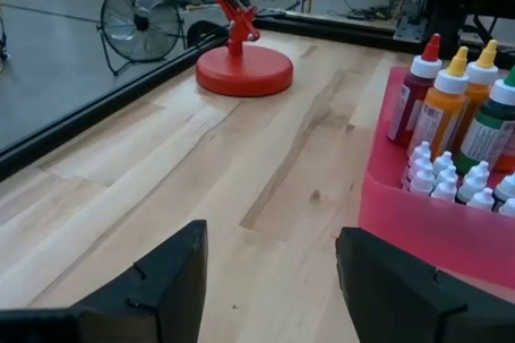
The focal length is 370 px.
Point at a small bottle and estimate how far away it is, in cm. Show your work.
Location: (427, 62)
Opposite edges: (393, 140), (438, 35)
Span in pixels = √((438 - 393)² + (140 - 35)²) = 114 px
Physical span ≈ 12.4 cm
Depth = focal length × physical span / span in pixels = 370 × 12.4 / 114 = 40.2 cm
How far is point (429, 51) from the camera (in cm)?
38.2
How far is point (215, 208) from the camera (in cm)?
34.6
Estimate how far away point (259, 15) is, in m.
0.84
